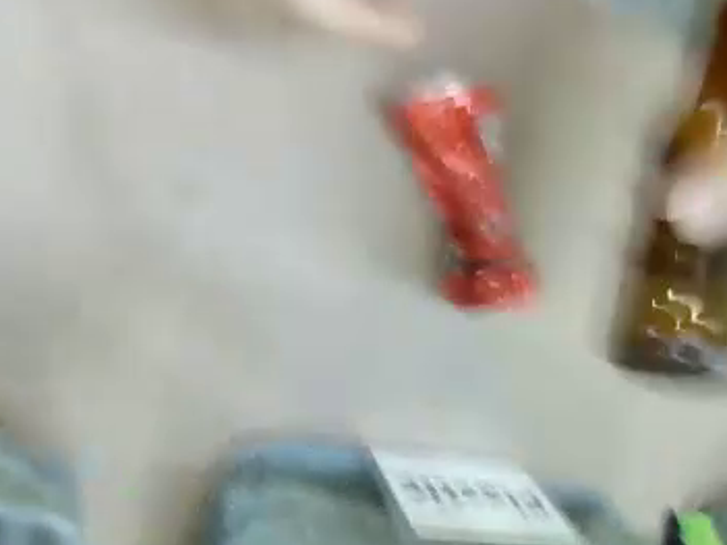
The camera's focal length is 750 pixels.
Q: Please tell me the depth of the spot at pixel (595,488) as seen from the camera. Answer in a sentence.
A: I'd estimate 47.9 cm.
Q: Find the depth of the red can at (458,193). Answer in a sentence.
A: It's roughly 37.0 cm from the lens.
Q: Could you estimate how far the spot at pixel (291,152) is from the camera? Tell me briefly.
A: Estimated at 37.3 cm.
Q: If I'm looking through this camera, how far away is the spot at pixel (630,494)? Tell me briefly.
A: 49.5 cm.
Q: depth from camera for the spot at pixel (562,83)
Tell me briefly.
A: About 43.5 cm.
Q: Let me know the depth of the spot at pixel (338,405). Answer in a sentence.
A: The spot at pixel (338,405) sits about 39.7 cm away.
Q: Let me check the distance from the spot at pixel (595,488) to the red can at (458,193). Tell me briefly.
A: 24.2 cm
